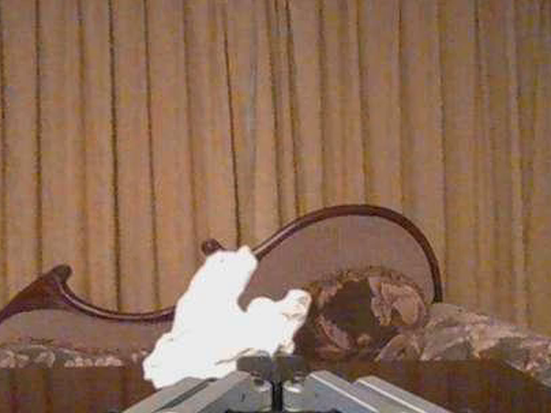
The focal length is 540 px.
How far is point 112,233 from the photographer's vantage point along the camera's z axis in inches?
95.28

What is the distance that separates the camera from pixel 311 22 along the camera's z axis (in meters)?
2.511

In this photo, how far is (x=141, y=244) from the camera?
95.74 inches

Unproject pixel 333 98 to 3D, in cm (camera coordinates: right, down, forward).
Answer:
(26.2, -48.9, 249.1)

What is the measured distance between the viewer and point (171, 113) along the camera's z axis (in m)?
2.458

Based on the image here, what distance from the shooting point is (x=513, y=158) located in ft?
8.127

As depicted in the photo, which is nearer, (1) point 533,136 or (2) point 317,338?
(2) point 317,338

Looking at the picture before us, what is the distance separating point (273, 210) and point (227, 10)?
3.095 ft

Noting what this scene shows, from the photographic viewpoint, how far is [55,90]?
2449mm

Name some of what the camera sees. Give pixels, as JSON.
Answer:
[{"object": "paper", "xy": [220, 322]}]

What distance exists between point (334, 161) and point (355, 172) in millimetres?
105

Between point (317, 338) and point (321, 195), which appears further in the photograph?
point (321, 195)

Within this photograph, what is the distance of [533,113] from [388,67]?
0.687 m

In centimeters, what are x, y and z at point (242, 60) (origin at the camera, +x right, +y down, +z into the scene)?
(-15.5, -66.5, 247.9)

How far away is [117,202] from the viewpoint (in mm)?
2438

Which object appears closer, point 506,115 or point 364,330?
point 364,330

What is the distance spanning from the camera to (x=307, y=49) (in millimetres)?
2499

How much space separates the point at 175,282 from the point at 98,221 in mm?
454
